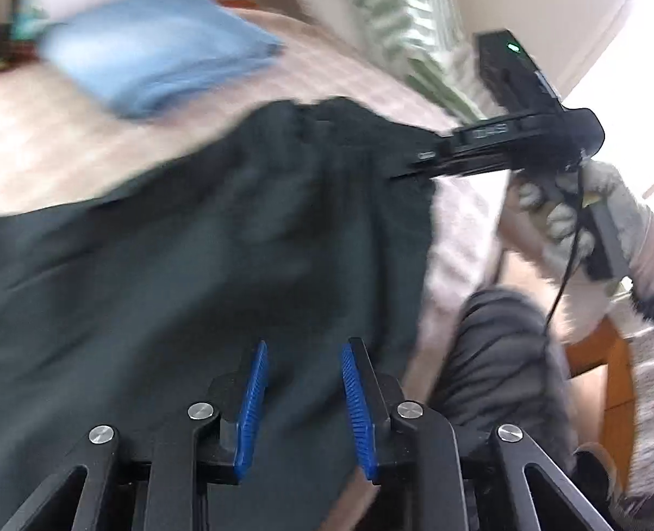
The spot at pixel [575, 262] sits 22.7 centimeters from the camera.
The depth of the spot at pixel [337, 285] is 24.3 centimeters.
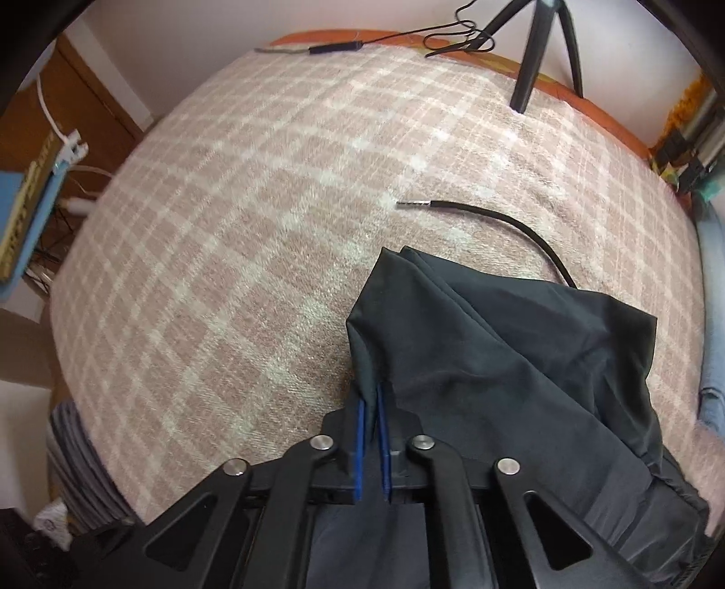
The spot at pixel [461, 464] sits 6.6 centimeters from the camera.
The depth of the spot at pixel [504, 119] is 15.8 centimeters.
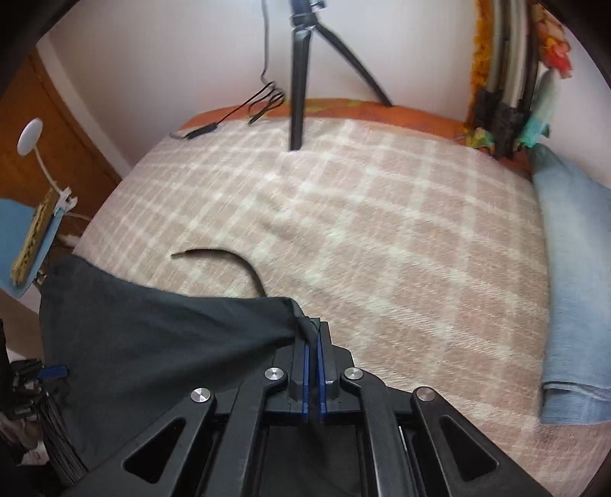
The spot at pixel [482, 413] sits 9.0 centimeters from the camera.
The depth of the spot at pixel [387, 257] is 15.6 centimeters.
